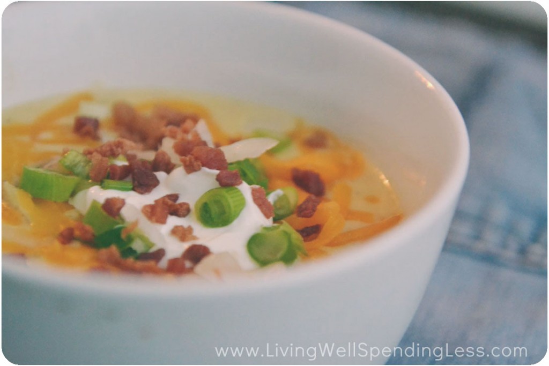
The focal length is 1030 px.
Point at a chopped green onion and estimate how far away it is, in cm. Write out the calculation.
Position in the image: (47, 184)
Endpoints: (21, 179), (73, 189)
Size in the image = √((73 - 21)² + (189 - 179)²) = 53 px
Actual size ≈ 1.4 cm
Depth = focal length · actual size / size in the image = 1030 · 1.4 / 53 = 27.2 cm
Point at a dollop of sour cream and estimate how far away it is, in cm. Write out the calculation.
Position in the image: (190, 196)
Endpoints: (76, 194), (272, 224)
Size in the image = √((272 - 76)² + (224 - 194)²) = 198 px
Actual size ≈ 4.8 cm
Depth = focal length · actual size / size in the image = 1030 · 4.8 / 198 = 25.0 cm
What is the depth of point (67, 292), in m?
0.195
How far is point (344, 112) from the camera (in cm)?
31.7
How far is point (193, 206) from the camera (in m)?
0.255
